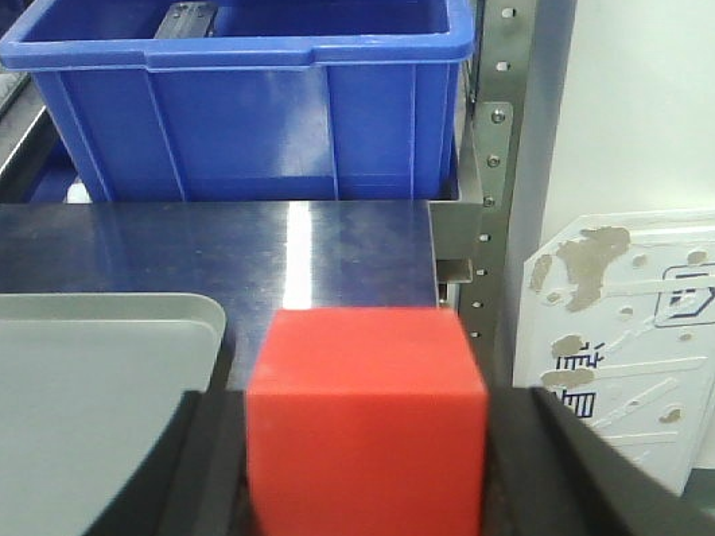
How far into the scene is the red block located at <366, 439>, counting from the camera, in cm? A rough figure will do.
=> 9 cm
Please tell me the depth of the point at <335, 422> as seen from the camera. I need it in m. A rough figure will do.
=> 0.09 m
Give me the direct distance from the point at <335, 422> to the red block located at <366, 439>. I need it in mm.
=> 5 mm
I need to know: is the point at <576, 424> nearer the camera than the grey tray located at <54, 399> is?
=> yep
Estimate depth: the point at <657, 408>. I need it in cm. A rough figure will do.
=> 99 cm
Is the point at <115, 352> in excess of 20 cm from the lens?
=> yep
